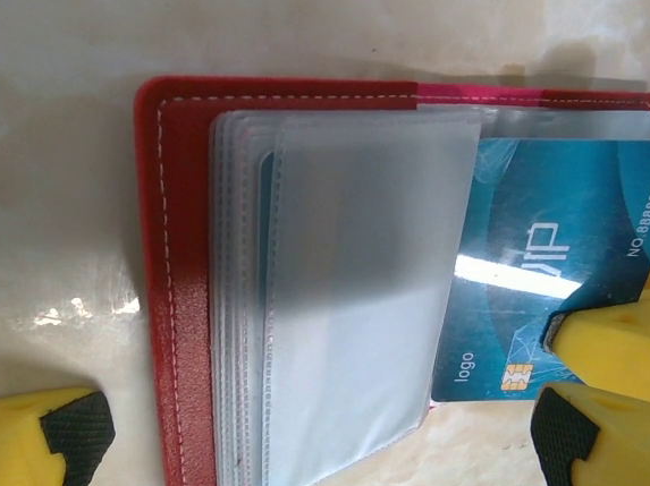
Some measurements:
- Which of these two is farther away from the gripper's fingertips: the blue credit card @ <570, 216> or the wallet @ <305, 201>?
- the blue credit card
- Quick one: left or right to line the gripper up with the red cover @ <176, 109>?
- left
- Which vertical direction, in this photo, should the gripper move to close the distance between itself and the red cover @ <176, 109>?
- up
